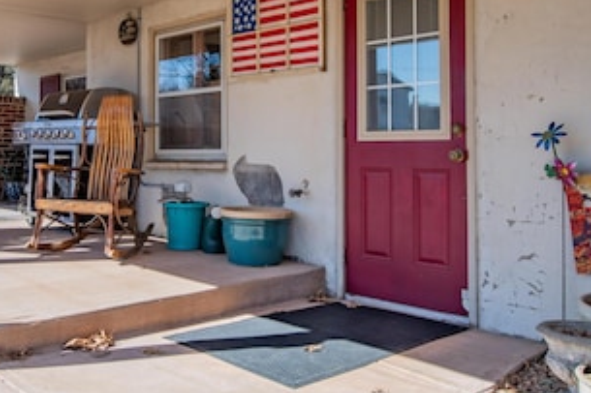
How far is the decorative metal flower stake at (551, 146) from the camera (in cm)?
354.9
